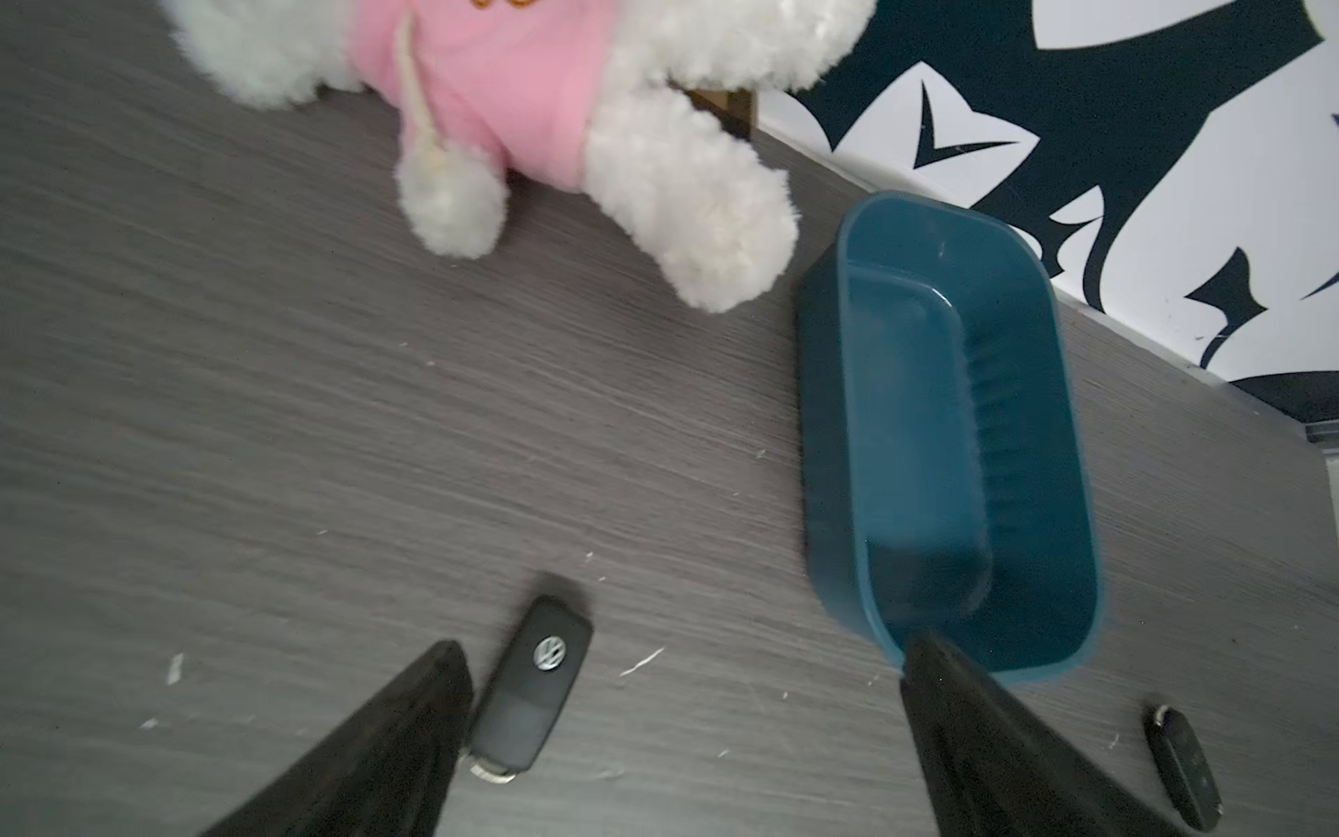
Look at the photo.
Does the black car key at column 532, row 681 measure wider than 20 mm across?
Yes.
